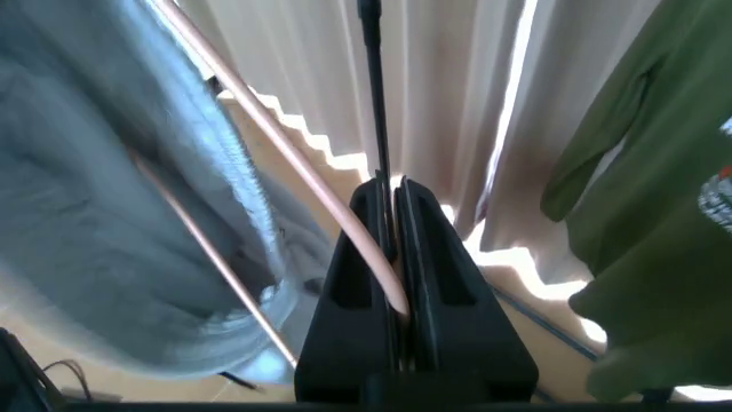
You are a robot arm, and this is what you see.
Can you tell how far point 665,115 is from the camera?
Roughly 419mm.
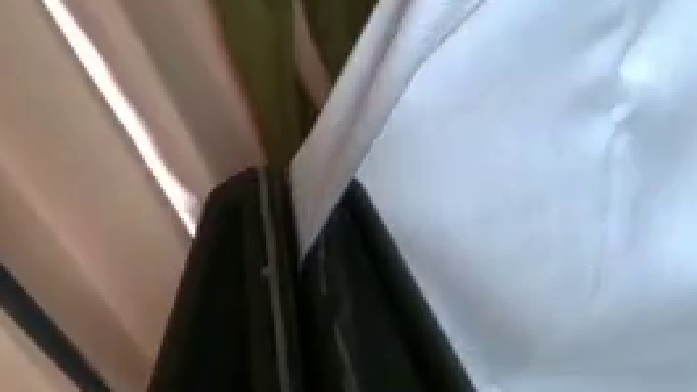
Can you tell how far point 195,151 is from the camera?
Roughly 906mm.
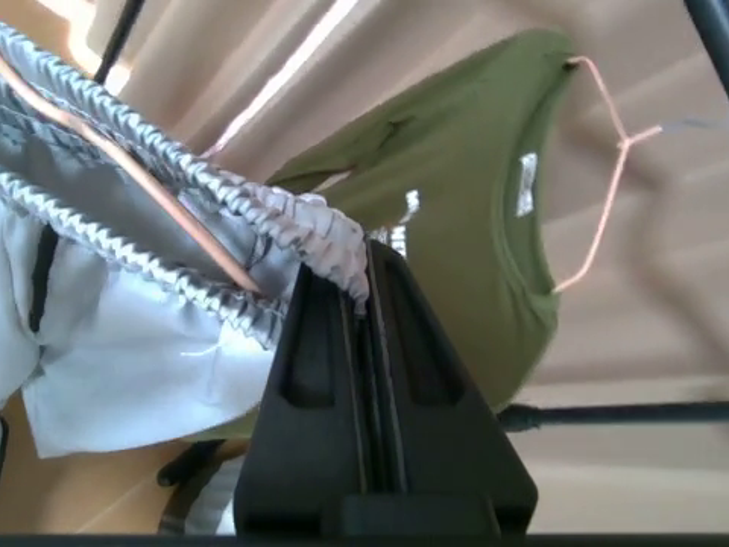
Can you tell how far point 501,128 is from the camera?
Roughly 495mm.
